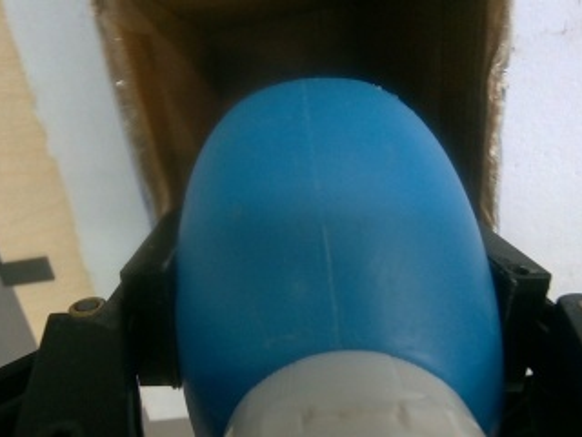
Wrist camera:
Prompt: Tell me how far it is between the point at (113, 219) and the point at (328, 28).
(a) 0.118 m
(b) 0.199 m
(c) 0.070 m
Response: (b) 0.199 m

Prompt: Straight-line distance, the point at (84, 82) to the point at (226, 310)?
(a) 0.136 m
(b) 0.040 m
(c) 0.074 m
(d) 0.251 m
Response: (d) 0.251 m

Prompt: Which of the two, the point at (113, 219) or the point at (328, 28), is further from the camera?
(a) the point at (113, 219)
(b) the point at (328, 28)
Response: (a) the point at (113, 219)

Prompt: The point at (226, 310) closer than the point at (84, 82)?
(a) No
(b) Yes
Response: (b) Yes

